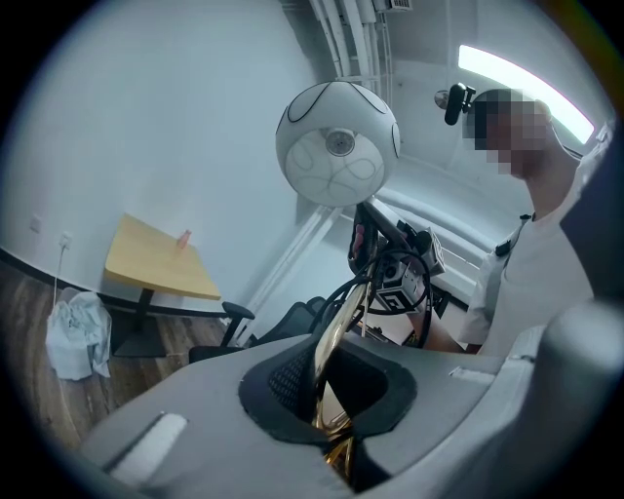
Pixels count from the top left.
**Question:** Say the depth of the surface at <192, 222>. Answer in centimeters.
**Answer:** Approx. 93.8 centimeters.

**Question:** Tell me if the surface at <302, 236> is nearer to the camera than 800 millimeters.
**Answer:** No.

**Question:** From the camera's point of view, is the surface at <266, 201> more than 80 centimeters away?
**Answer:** Yes.

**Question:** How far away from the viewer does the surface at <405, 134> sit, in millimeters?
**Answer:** Approx. 1528 millimeters.

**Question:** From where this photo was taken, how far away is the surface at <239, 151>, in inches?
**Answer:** Approx. 38.1 inches.

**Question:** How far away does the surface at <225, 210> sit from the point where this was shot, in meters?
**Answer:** Approx. 1.123 meters.

